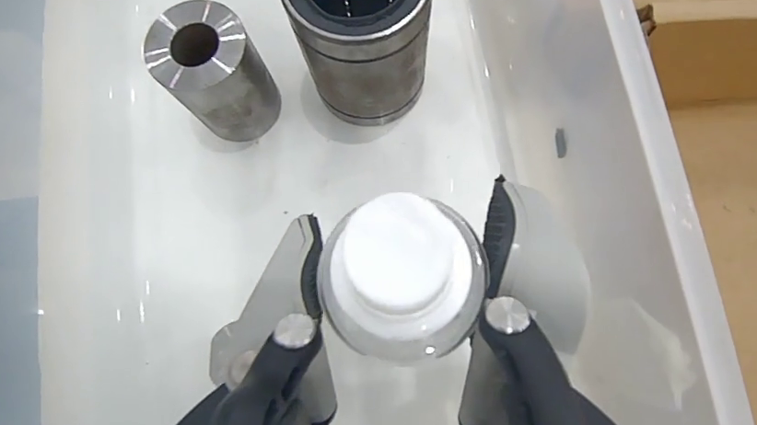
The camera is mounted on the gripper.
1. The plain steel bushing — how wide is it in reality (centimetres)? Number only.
3.4
